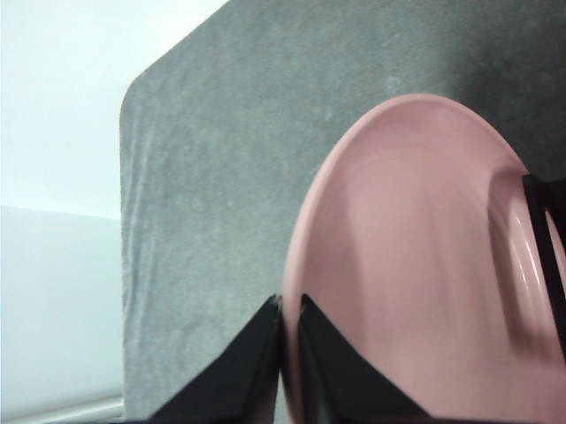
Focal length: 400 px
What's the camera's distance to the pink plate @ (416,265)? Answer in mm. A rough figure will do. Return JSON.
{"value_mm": 196}
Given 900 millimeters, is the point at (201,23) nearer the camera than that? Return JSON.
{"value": true}
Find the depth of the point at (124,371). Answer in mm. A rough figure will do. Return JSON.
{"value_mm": 575}
